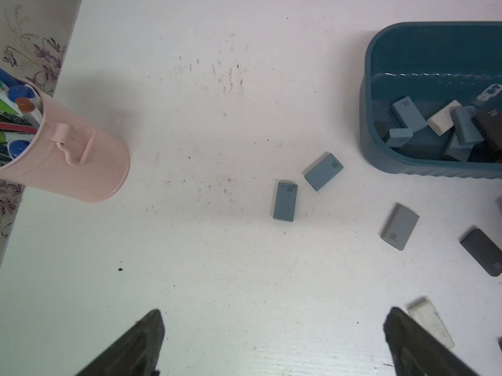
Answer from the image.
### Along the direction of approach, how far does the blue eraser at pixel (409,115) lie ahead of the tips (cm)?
about 23.8cm

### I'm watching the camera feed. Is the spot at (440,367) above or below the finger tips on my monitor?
below

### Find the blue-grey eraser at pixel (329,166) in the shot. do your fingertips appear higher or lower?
lower

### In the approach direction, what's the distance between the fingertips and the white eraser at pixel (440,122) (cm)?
about 22.8cm

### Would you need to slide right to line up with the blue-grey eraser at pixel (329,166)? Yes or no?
yes

